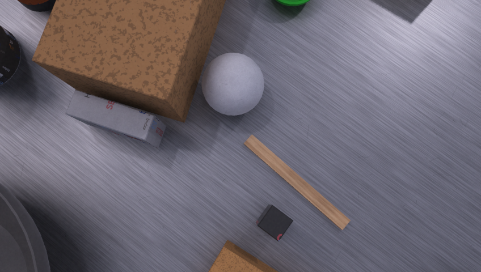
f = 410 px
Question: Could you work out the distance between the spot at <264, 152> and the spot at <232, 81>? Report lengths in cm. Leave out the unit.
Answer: 8

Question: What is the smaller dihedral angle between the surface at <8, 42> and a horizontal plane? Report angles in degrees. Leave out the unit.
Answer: 90

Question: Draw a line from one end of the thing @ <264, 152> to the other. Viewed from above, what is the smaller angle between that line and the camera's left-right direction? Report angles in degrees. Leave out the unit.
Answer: 42

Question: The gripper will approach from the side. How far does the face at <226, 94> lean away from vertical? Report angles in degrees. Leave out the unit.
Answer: 54

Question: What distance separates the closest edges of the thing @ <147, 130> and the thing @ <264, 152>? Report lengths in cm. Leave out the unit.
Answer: 8

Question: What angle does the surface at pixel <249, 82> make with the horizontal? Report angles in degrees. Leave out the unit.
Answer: 35

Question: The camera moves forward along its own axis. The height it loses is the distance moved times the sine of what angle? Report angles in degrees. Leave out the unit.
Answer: 81

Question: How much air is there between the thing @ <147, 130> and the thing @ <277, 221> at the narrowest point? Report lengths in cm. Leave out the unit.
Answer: 12

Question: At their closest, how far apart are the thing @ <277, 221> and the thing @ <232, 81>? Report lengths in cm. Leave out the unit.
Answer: 8

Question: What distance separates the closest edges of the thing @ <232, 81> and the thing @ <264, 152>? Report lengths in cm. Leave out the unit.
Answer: 2

